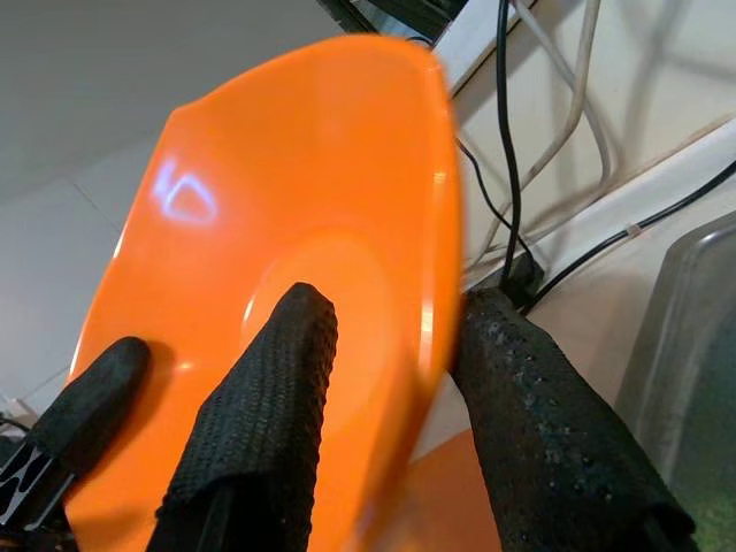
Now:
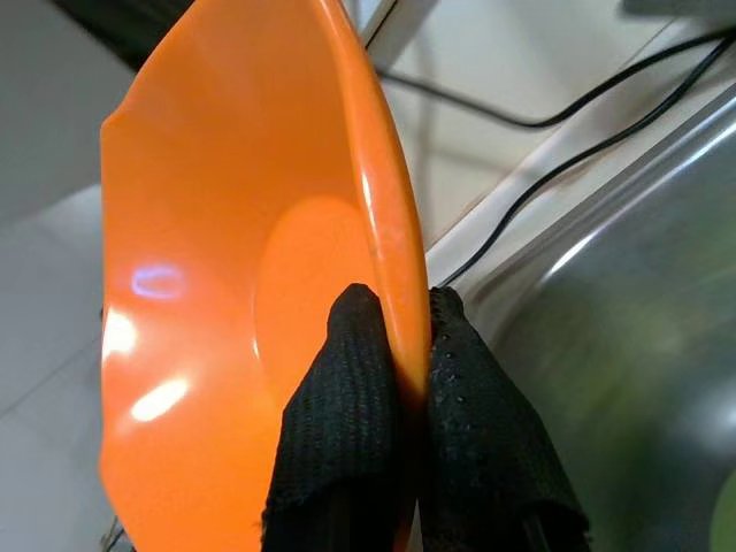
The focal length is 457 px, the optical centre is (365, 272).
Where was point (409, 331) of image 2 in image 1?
moved
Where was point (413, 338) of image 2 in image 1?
moved
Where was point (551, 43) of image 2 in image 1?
out of view
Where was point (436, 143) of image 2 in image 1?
[671, 50]
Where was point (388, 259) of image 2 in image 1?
moved
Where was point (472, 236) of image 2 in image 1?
[689, 172]
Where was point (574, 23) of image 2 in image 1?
out of view
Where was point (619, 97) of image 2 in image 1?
out of view
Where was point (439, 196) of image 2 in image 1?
[656, 119]
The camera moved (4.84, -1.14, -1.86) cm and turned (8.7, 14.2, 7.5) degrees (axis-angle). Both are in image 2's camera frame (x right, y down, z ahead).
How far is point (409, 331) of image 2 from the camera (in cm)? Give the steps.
Same point in image 1: it moved, so can't triangulate
Estimated depth ≈ 7.1 cm
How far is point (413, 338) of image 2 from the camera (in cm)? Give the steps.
Same point in image 1: it moved, so can't triangulate
Estimated depth ≈ 7.0 cm
